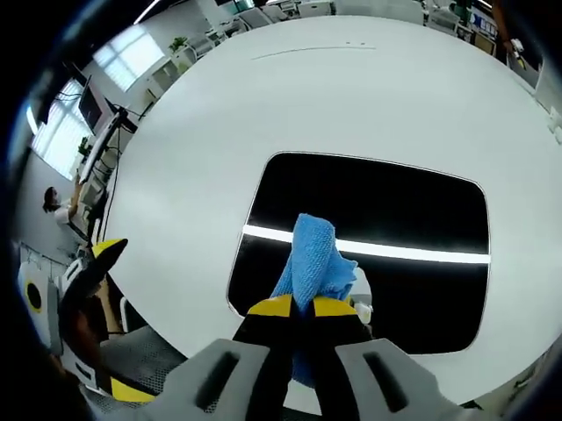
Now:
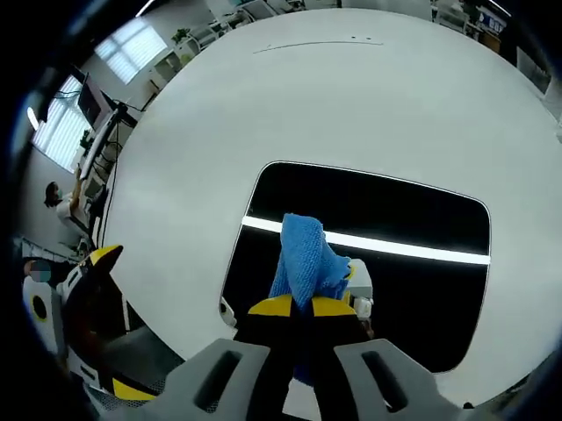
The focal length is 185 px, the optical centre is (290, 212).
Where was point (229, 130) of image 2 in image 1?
[233, 128]
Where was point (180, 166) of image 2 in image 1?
[184, 164]
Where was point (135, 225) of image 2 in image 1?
[138, 225]
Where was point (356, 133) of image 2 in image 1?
[357, 126]
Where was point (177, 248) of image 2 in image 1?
[182, 243]
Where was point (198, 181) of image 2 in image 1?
[203, 176]
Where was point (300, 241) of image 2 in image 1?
moved
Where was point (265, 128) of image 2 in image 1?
[269, 124]
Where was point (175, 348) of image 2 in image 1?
[178, 348]
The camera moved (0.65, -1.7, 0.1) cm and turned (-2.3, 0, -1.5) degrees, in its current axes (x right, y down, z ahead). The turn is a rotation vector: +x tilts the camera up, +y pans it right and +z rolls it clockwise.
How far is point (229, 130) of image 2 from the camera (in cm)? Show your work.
Same point in image 1: (233, 128)
Lens distortion: too large to triangulate
Estimated depth ≈ 22.1 cm
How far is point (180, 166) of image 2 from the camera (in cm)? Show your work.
Same point in image 1: (184, 164)
Lens distortion: too large to triangulate
Estimated depth ≈ 22.8 cm
